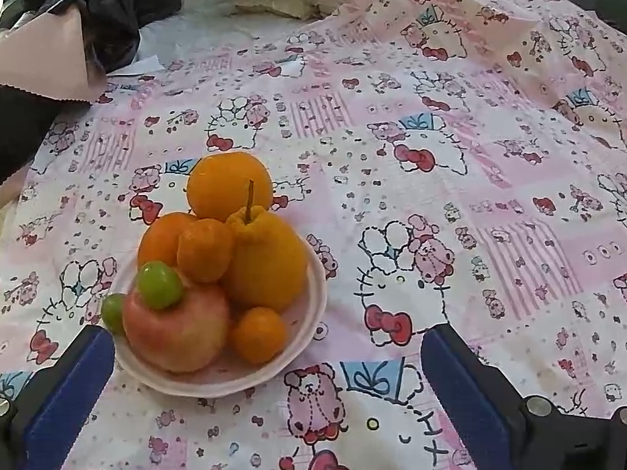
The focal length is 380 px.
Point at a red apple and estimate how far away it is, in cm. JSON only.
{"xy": [182, 337], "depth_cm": 24.2}
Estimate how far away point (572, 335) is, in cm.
22.2
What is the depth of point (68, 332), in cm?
32.3
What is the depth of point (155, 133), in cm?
56.3
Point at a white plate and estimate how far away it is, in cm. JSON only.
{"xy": [229, 375], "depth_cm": 26.6}
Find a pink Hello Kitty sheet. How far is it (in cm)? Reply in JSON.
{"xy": [480, 158], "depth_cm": 39.8}
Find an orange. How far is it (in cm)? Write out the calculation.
Position in the image: (219, 180)
Edge pixels: (187, 197), (268, 172)
Span in the image = √((268 − 187)² + (197 − 172)²) = 85 px
Real span ≈ 7.9 cm
Distance = focal length × real span ÷ span in the image = 380 × 7.9 ÷ 85 = 35.3 cm
